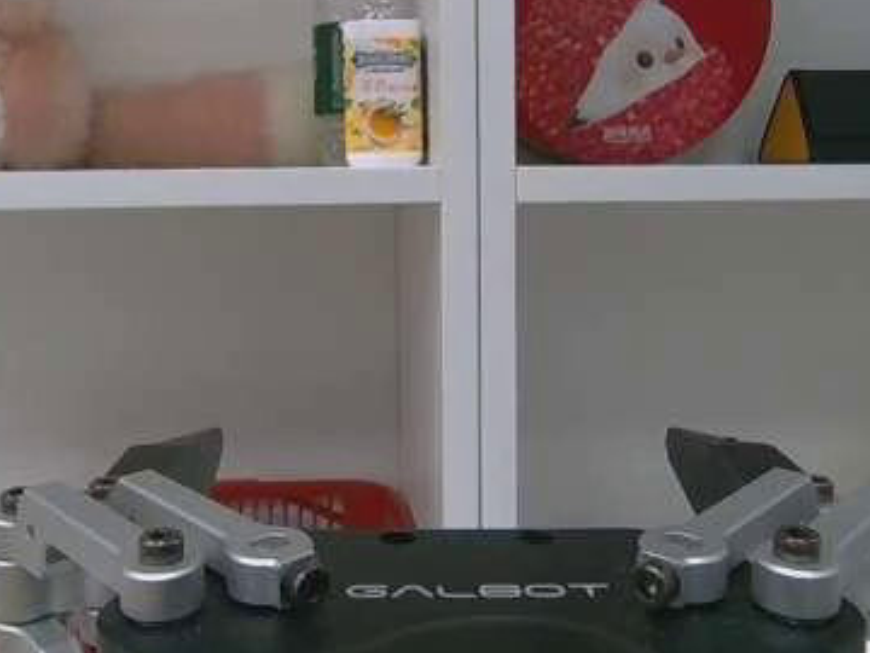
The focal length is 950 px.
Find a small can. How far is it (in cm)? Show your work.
Position in the image: (385, 100)
Endpoints: (346, 94), (421, 92)
Size in the image = sqrt((421 - 346)^2 + (94 - 92)^2) = 75 px
Physical size ≈ 4.0 cm
Depth = focal length * physical size / size in the image = 950 * 4.0 / 75 = 50.7 cm
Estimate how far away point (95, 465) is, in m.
0.699
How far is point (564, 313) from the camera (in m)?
0.731
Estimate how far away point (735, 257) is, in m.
0.741
